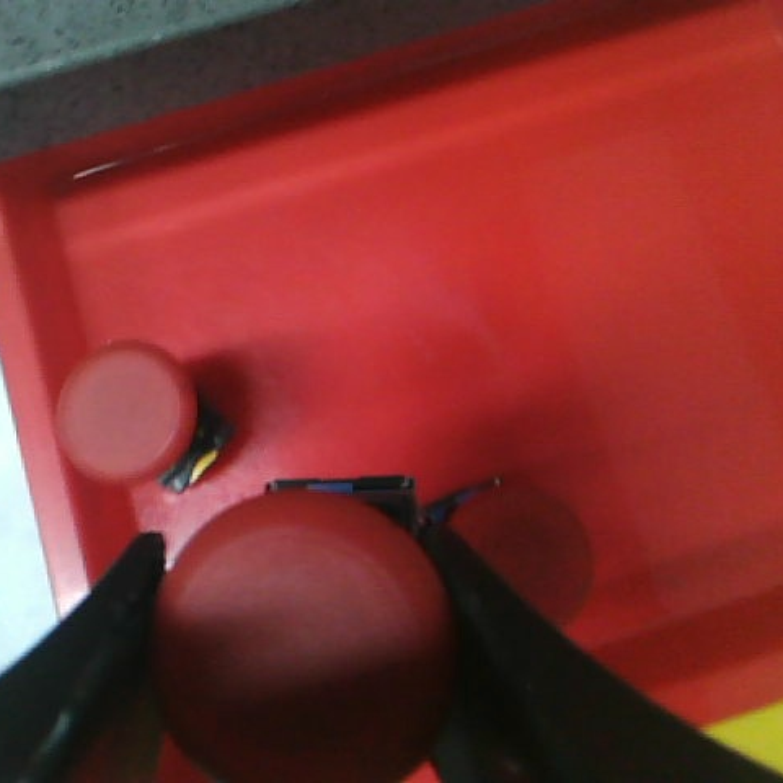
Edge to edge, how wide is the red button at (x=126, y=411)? About 38 millimetres.
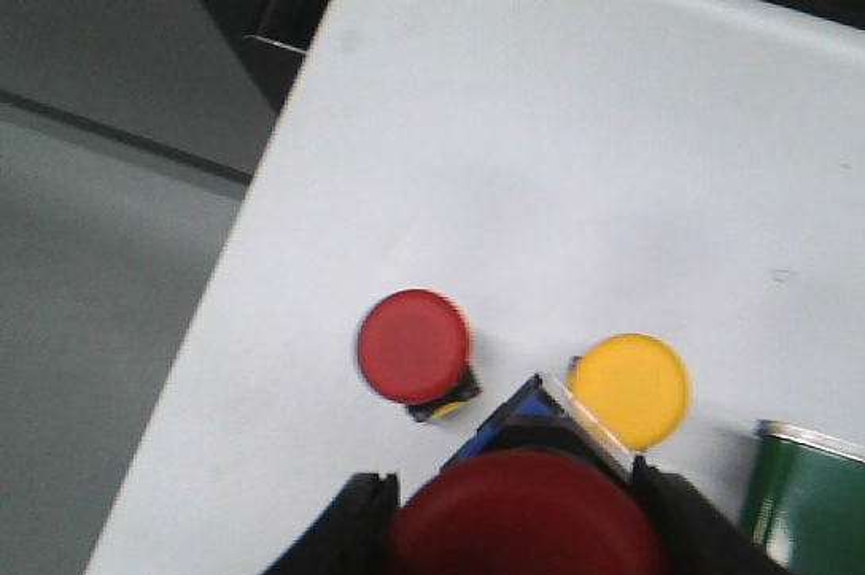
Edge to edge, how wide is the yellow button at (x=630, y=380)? About 36 millimetres.
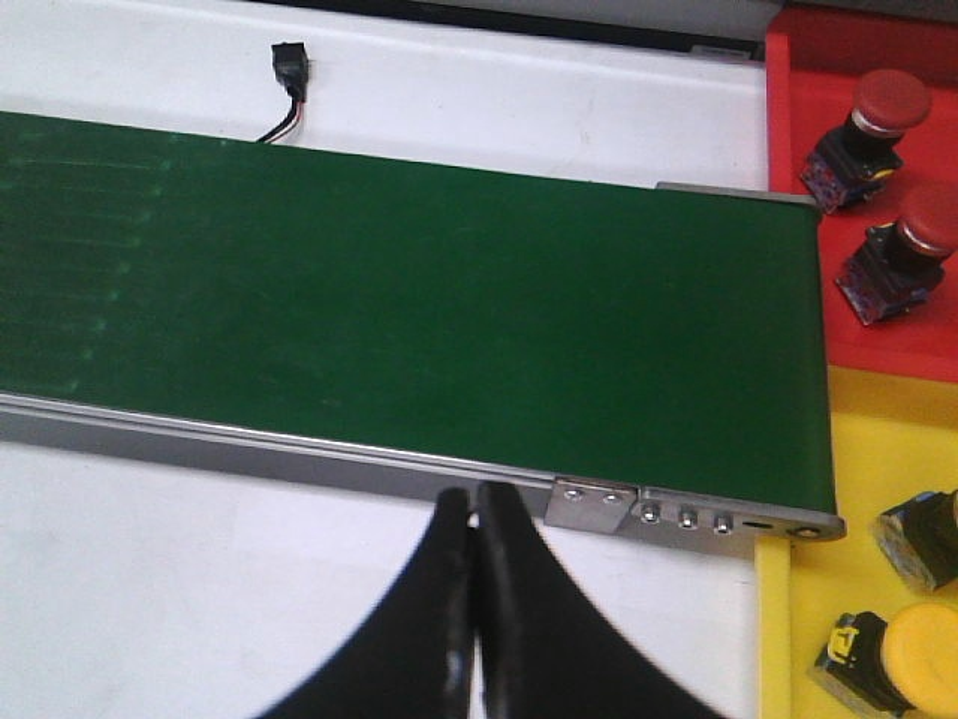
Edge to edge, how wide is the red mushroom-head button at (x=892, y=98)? About 36 millimetres.
